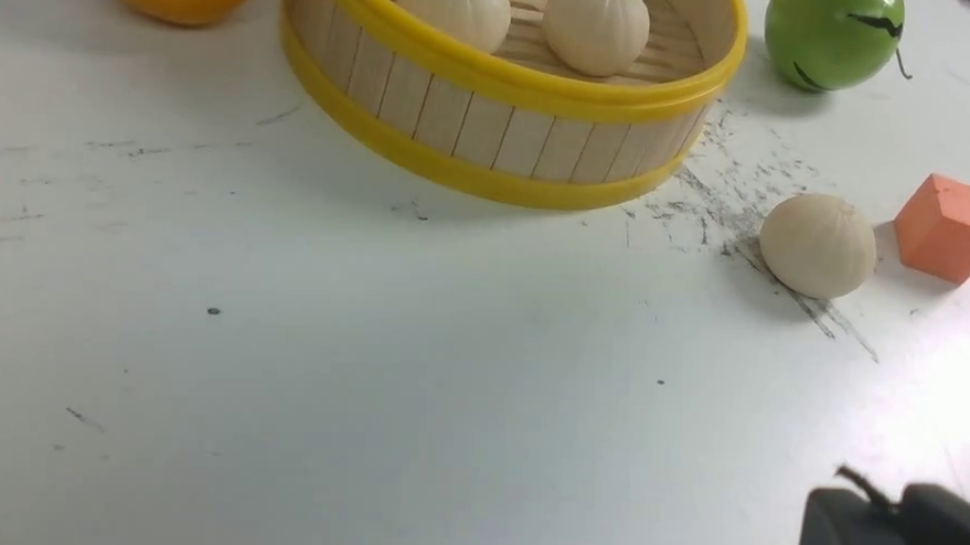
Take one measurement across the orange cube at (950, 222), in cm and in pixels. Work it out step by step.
True size ~ 4.8 cm
Endpoints: (933, 275), (964, 185)
Size in the image = sqrt((964 - 933)**2 + (275 - 185)**2) = 95 px
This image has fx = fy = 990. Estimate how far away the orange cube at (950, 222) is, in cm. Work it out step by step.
Depth = focal length * true size / size in the image = 990 * 4.8 / 95 = 50.0 cm
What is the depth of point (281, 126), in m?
0.443
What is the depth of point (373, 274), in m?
0.401
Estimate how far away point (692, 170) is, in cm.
51.1
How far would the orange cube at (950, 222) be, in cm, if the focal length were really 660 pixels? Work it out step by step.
Depth = focal length * true size / size in the image = 660 * 4.8 / 95 = 33.3 cm
